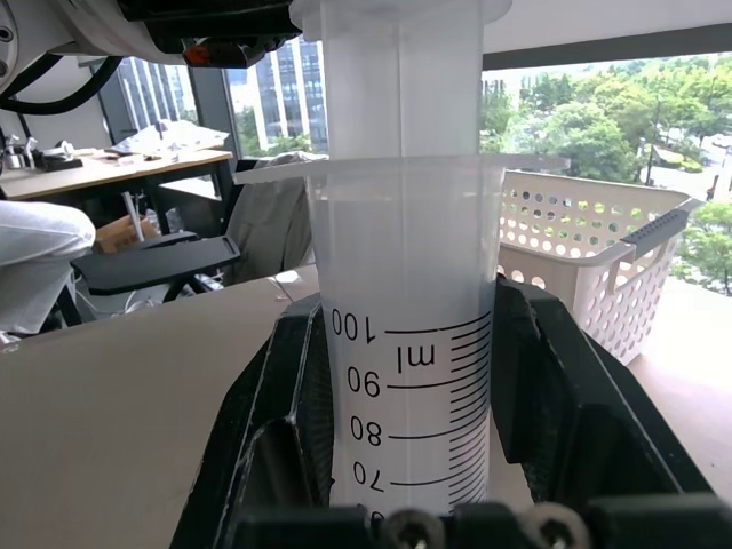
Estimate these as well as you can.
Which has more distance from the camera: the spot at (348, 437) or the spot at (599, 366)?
the spot at (348, 437)
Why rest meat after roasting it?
Resting helps the meat keep its juices when it is cut.
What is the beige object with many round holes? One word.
Basket
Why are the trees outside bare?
They aren't; they have green leaves.
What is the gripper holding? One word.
Syringe
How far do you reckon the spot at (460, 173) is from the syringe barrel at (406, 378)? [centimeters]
3.6 cm
